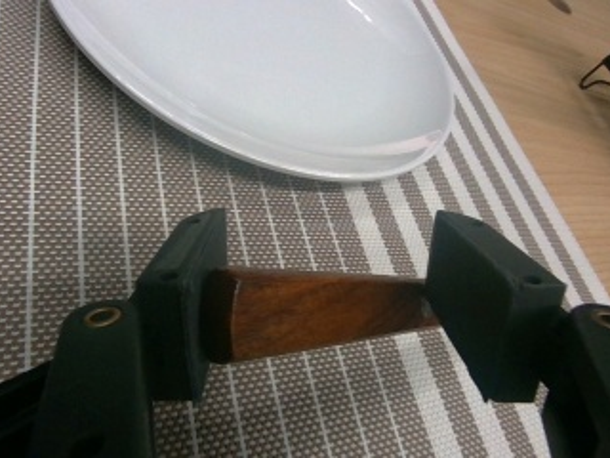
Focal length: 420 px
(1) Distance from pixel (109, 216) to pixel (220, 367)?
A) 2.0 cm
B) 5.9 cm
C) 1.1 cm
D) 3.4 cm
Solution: B
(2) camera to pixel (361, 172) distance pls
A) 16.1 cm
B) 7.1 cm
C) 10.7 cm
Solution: A
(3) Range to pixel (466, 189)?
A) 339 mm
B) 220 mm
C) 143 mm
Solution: B
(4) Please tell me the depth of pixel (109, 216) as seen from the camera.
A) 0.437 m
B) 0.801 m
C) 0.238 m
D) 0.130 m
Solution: D
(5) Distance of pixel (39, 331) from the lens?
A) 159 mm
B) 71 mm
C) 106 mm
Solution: C
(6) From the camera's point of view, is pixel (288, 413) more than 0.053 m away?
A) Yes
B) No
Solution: A
